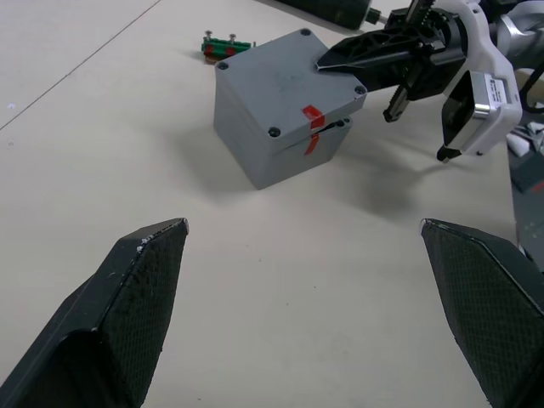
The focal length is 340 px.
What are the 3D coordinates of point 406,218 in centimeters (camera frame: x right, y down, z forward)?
(10.6, 1.2, 26.1)

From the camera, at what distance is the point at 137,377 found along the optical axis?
6.7 cm

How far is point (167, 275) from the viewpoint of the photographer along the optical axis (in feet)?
0.279

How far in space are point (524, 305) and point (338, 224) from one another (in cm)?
18.3

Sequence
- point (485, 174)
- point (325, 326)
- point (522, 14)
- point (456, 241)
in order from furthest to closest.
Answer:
point (485, 174) → point (522, 14) → point (325, 326) → point (456, 241)

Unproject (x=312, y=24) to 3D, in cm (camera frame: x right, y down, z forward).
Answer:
(4.8, -20.6, 38.7)

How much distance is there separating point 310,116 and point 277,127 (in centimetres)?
2.4

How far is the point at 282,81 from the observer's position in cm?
22.2

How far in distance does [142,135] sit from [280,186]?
11.1 cm

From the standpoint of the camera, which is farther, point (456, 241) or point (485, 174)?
point (485, 174)

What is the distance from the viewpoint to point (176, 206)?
22.6cm

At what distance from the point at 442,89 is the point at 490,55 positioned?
36 mm

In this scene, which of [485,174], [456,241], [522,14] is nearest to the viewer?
[456,241]

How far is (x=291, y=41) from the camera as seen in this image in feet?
0.784

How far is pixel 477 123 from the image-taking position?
21.7cm

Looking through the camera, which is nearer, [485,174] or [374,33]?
[374,33]

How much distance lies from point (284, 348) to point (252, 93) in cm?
15.6

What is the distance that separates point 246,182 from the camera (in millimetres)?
249

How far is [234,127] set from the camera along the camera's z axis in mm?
237

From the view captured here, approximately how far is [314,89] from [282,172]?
2.38 inches

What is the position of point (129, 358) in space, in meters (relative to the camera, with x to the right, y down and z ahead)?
(-0.027, 0.030, 0.064)

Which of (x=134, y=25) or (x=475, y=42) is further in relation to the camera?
(x=134, y=25)

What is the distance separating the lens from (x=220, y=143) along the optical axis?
0.265m
